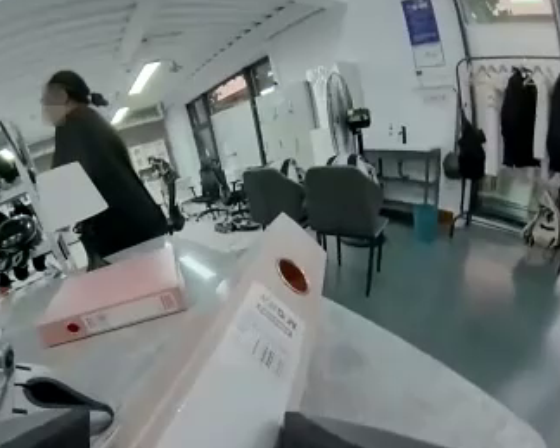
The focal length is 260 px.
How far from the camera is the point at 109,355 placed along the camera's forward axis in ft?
1.122

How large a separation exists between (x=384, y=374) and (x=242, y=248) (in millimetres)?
3073

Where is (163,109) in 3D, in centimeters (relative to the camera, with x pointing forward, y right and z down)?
(502.9, -223.8, -248.0)

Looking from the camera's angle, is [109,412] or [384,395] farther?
[384,395]

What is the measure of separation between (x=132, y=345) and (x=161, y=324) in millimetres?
71

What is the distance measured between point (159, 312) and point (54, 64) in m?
3.747

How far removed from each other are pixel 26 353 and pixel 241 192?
4.284m

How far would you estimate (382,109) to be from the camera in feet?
9.586

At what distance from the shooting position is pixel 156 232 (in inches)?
39.07

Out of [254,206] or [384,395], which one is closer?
[384,395]

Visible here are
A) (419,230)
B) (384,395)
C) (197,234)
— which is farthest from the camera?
(197,234)

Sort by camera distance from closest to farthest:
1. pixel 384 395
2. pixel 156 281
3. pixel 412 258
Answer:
pixel 384 395 < pixel 156 281 < pixel 412 258

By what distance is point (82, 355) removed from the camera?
338mm

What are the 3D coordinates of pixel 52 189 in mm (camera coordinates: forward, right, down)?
(574, -632, -137)

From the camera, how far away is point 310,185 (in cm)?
152.3

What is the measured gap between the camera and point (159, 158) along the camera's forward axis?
198.70 inches

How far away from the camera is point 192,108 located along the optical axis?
5317mm

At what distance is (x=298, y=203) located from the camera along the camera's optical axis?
1716 millimetres

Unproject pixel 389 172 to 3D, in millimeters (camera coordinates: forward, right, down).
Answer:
(2967, 1186, -569)

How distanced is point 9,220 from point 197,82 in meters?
4.775

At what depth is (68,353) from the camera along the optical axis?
1.113 ft

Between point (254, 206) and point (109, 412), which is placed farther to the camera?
point (254, 206)

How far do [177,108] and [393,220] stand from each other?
4602 mm
